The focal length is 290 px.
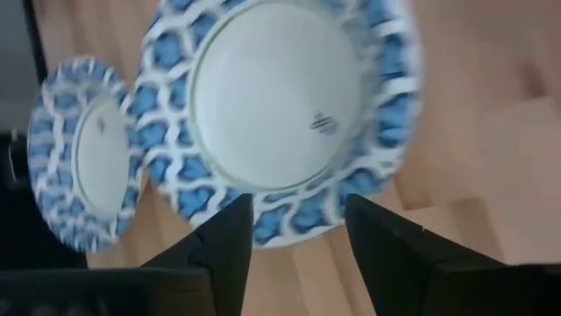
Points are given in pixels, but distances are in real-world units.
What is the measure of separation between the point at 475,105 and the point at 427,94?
1.05 inches

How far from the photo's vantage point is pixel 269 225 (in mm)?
158

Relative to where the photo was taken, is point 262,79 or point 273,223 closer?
point 273,223

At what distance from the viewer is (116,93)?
0.24 meters

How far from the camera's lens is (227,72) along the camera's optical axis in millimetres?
219

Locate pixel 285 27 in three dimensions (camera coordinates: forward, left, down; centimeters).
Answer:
(20.3, -0.4, -9.2)

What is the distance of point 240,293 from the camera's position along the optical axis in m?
0.08

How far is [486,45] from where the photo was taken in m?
0.16

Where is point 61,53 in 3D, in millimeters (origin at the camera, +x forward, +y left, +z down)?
(356, 275, -131)

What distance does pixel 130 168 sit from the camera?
0.24 m

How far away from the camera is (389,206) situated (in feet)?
0.61

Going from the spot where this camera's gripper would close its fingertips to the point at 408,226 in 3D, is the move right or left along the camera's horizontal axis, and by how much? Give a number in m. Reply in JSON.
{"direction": "right", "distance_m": 0.025}

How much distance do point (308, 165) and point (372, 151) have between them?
0.06 metres

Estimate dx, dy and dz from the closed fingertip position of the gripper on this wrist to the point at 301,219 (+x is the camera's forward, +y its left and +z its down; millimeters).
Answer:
(39, 0, 14)

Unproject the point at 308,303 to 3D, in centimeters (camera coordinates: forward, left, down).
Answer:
(21.4, -2.1, 11.0)

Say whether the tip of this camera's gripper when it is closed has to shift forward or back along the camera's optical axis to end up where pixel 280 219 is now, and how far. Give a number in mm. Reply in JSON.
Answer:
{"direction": "forward", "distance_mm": 47}

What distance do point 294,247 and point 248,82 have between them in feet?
0.43

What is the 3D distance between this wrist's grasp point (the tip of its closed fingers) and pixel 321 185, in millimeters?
51

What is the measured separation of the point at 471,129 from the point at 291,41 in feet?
0.42

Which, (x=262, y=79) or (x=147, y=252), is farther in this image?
(x=147, y=252)

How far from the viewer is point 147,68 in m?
0.20

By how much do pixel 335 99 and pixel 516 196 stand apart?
0.381 ft

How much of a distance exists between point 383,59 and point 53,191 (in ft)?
1.16

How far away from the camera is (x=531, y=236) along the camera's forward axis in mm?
154

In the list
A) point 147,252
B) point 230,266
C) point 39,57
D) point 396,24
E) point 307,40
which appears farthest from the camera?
point 39,57

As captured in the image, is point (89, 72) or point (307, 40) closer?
point (307, 40)

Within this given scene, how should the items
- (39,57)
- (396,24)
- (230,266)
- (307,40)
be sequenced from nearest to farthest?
1. (230,266)
2. (396,24)
3. (307,40)
4. (39,57)
